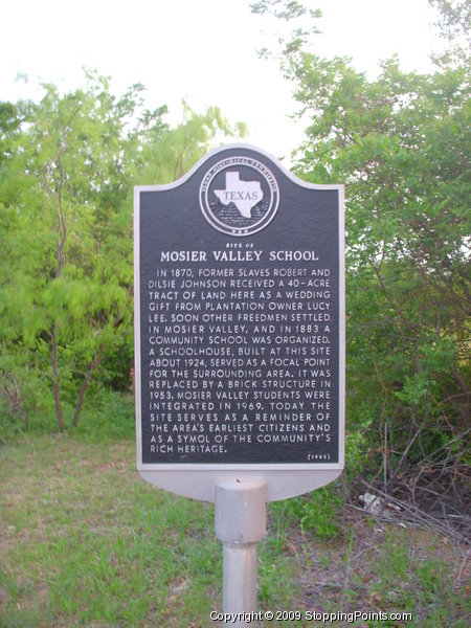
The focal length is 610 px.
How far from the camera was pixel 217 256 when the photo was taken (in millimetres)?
2938

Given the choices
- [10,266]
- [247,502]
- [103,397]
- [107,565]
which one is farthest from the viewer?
[103,397]

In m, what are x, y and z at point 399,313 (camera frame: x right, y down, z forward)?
(1.38, 0.00, 5.11)

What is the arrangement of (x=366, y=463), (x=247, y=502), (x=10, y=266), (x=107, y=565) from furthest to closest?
(x=10, y=266), (x=366, y=463), (x=107, y=565), (x=247, y=502)

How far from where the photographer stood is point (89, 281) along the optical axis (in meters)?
8.11

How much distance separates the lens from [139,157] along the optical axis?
8.77 meters

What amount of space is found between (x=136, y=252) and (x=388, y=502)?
3029 mm

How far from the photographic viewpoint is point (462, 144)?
475 centimetres

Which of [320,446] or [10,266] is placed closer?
[320,446]

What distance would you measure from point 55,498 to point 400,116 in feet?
15.6

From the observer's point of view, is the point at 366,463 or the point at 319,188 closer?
the point at 319,188

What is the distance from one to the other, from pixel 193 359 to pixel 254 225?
2.34ft

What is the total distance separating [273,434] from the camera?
291 cm

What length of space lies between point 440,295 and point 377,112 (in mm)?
1736

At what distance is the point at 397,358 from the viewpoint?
4.87 m

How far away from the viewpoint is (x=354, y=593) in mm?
3658

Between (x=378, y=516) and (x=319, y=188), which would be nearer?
(x=319, y=188)

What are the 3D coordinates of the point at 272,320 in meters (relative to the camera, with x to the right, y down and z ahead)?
(0.18, 0.03, 2.94)

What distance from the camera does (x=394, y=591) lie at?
3.66 metres

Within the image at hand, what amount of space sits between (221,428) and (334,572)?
179 cm

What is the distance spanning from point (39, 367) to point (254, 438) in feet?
22.3

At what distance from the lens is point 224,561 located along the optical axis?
9.45 feet

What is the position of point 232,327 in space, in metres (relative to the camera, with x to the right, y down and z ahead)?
(-0.01, 0.06, 2.93)
